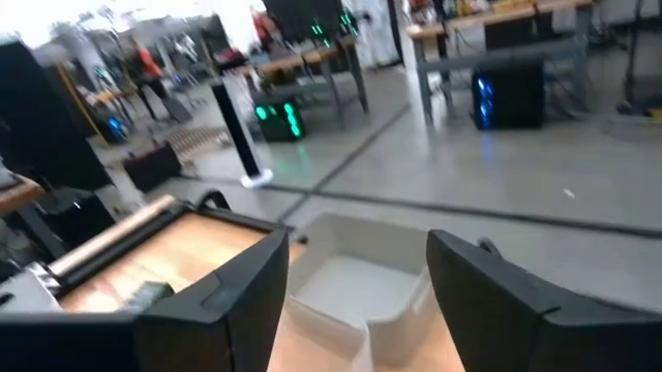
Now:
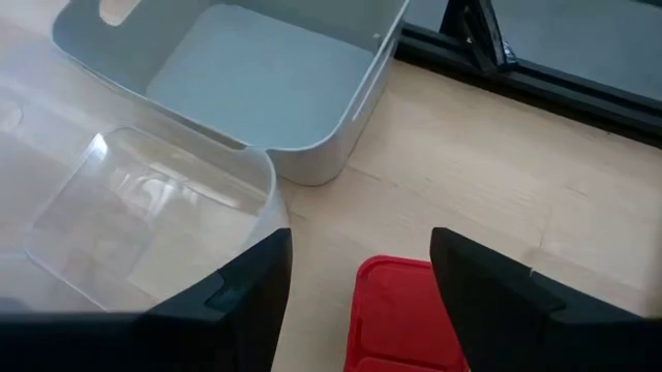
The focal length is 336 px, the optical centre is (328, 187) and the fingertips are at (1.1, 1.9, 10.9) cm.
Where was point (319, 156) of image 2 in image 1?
[394, 331]
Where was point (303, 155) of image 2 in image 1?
[386, 327]
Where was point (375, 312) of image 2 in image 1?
out of view
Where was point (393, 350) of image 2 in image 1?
out of view
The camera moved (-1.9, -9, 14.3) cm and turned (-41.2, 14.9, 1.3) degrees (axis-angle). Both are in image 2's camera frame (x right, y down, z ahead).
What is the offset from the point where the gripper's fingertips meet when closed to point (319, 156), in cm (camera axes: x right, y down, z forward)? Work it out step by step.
Same point in image 1: (394, 331)
Lens distortion: small
With the camera's turn undone = (394, 331) rotated by (41.2, -14.9, -1.3) degrees = (302, 76)
Disparity in y = 76 − 156 = -80 px
Pixels from centre = 76 − 187 = -111 px
Depth = (focal length × move down − pixels from centre × move ahead) / disparity = (336 × (-9) − (-111) × 14.3) / (-80) = (-3024 − (-1587.3)) / (-80) = -1436.7 / (-80) = 18.0 cm
Right of the camera = (x − centre x) × depth / focal length = (319 − 328) × 18.0 / 336 = -0.5 cm
Down from the camera = (y − centre y) × depth / focal length = (156 − 187) × 18.0 / 336 = -1.7 cm
Offset = (right, down, depth) − fingertips = (-0.5, -1.7, 18.0) − (1.1, 1.9, 10.9) = (-1.6, -3.6, 7.1) cm
Between the fingers? no
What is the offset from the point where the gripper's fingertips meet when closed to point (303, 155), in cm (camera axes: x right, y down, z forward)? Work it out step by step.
Same point in image 1: (386, 327)
Lens distortion: small
With the camera's turn undone = (386, 327) rotated by (41.2, -14.9, -1.3) degrees = (294, 72)
Disparity in y = 72 − 155 = -83 px
Pixels from centre = 72 − 187 = -115 px
Depth = (focal length × move down − pixels from centre × move ahead) / disparity = (336 × (-9) − (-115) × 14.3) / (-83) = (-3024 − (-1644.5)) / (-83) = -1379.5 / (-83) = 16.6 cm
Right of the camera = (x − centre x) × depth / focal length = (303 − 328) × 16.6 / 336 = -1.2 cm
Down from the camera = (y − centre y) × depth / focal length = (155 − 187) × 16.6 / 336 = -1.6 cm
Offset = (right, down, depth) − fingertips = (-1.2, -1.6, 16.6) − (1.1, 1.9, 10.9) = (-2.3, -3.5, 5.7) cm
Between the fingers? no
